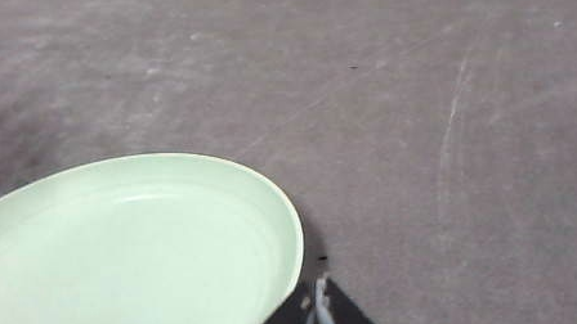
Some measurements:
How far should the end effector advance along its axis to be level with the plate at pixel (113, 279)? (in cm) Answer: approximately 15.3 cm
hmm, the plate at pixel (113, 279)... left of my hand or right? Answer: left
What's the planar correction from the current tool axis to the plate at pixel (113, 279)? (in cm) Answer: left by 10.7 cm, down by 8.7 cm
